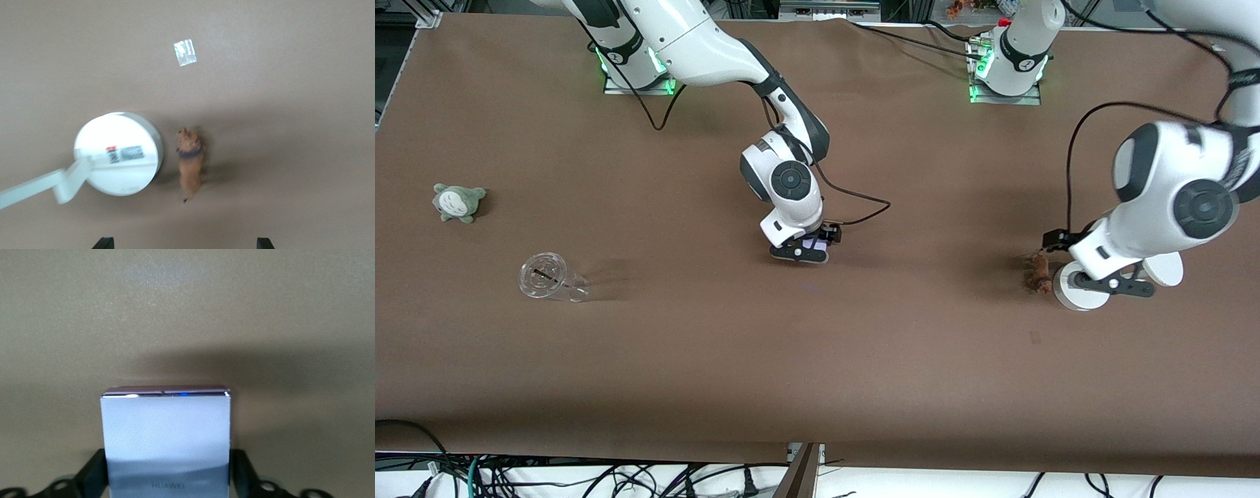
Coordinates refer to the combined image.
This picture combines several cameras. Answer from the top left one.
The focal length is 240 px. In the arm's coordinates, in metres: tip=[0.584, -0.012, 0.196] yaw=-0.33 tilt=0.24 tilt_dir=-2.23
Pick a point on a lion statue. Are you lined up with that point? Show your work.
Lion statue: at (190, 164)
Going straight down, the gripper lands at: (205, 150)
Error right in the image ≈ -0.016 m
Error up in the image ≈ 0.002 m
Image right, in the arm's axes = (cos(yaw), sin(yaw)) = (cos(-0.33), sin(-0.33)) = (0.946, -0.324)
Image up, in the arm's axes = (-sin(yaw), cos(yaw)) = (0.324, 0.946)
Move = error right × image right + error up × image up = -0.016 × (0.946, -0.324) + 0.002 × (0.324, 0.946) = (-0.014, 0.007) m
New position = tip + move = (0.584, -0.012) + (-0.014, 0.007) = (0.570, -0.005) m
Distance to move = √((-0.014)² + 0.007²) = 0.016 m
Lined up (within 0.02 m)? 0.016 < 0.02, so yes
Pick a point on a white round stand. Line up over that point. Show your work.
White round stand: at (118, 153)
Going straight down, the gripper lands at: (205, 150)
Error right in the image ≈ -0.122 m
Error up in the image ≈ 0.004 m
Image right, in the arm's axes = (cos(yaw), sin(yaw)) = (cos(-0.33), sin(-0.33)) = (0.946, -0.324)
Image up, in the arm's axes = (-sin(yaw), cos(yaw)) = (0.324, 0.946)
Move = error right × image right + error up × image up = -0.122 × (0.946, -0.324) + 0.004 × (0.324, 0.946) = (-0.114, 0.043) m
New position = tip + move = (0.584, -0.012) + (-0.114, 0.043) = (0.470, 0.031) m
Distance to move = √((-0.114)² + 0.043²) = 0.122 m
Lined up to begin with (within 0.02 m)? 0.122 ≥ 0.02, so no
